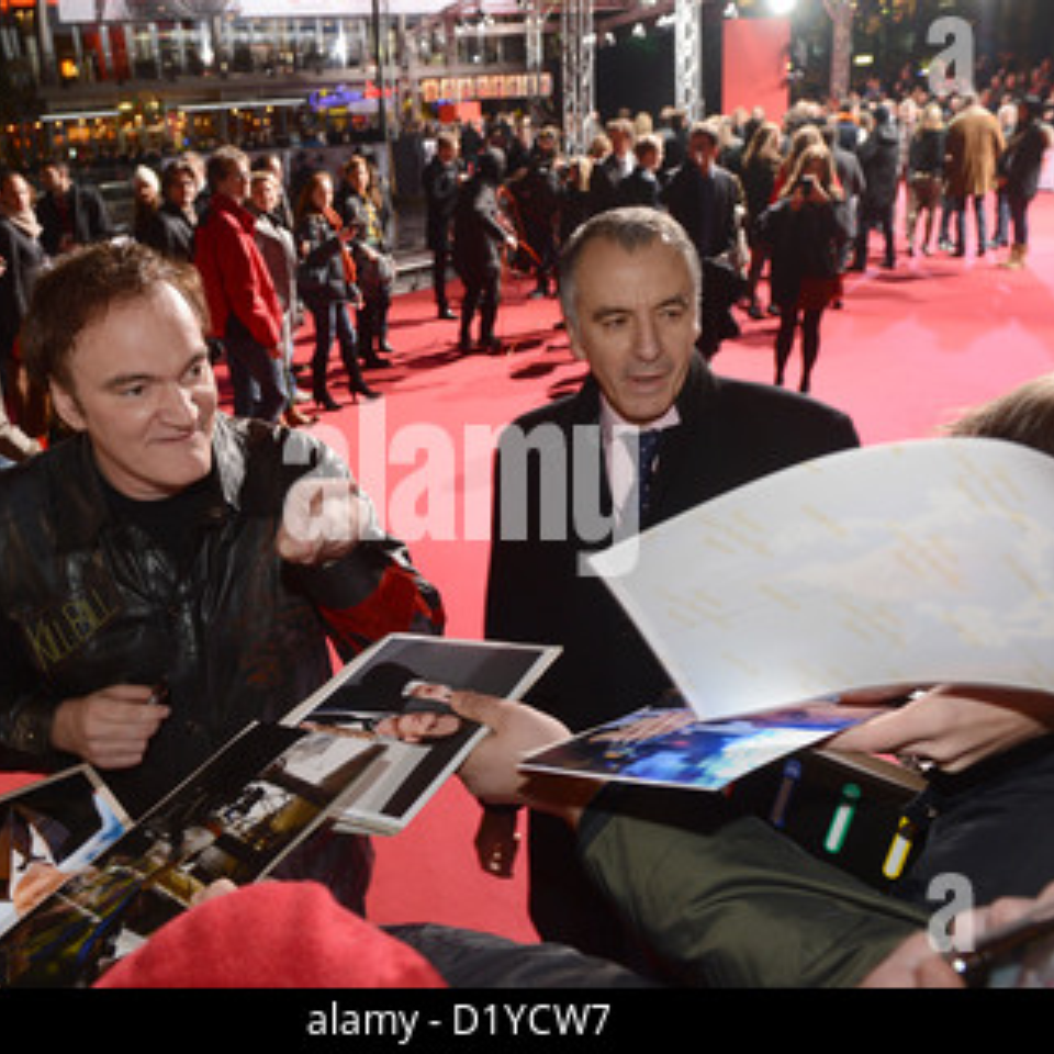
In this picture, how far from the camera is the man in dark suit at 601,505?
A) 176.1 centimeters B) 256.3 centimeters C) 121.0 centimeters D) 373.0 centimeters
A) 176.1 centimeters
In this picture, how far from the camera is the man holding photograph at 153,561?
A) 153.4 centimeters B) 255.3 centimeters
A) 153.4 centimeters
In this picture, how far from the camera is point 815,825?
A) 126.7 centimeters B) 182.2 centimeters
A) 126.7 centimeters
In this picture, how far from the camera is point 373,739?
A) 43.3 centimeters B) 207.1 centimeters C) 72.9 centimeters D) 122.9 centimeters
D) 122.9 centimeters
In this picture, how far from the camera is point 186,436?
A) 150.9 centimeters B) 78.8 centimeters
A) 150.9 centimeters
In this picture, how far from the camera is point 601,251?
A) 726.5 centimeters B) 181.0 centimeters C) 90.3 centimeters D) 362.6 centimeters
B) 181.0 centimeters
